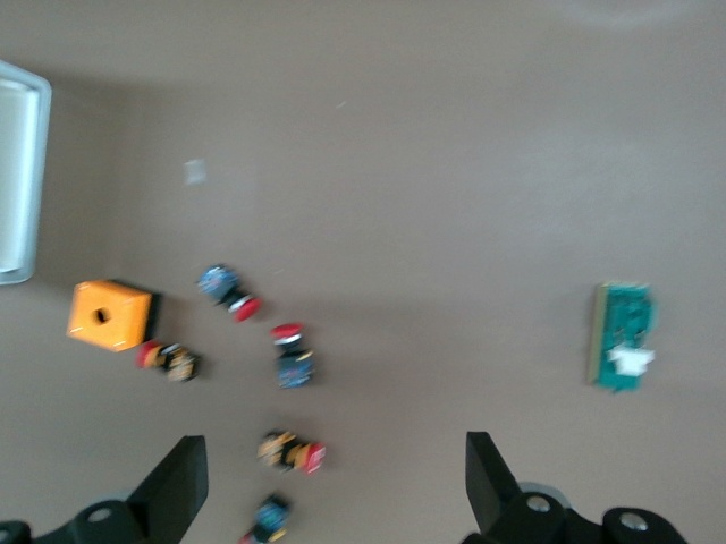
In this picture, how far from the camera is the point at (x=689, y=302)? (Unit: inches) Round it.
Roughly 20 inches from the viewpoint.

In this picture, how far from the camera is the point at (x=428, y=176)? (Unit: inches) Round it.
Roughly 21 inches from the viewpoint.

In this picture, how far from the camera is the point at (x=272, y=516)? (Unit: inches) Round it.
Roughly 23 inches from the viewpoint.

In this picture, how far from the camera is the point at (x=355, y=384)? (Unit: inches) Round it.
Roughly 23 inches from the viewpoint.

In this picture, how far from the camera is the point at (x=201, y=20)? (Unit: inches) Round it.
Roughly 22 inches from the viewpoint.

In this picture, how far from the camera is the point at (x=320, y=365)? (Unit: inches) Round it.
Roughly 23 inches from the viewpoint.

